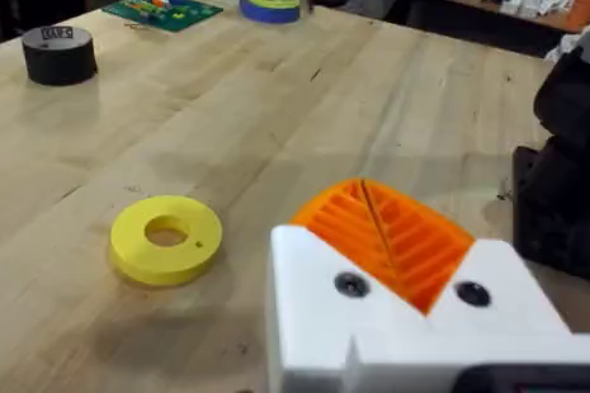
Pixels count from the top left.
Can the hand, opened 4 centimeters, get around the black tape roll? No
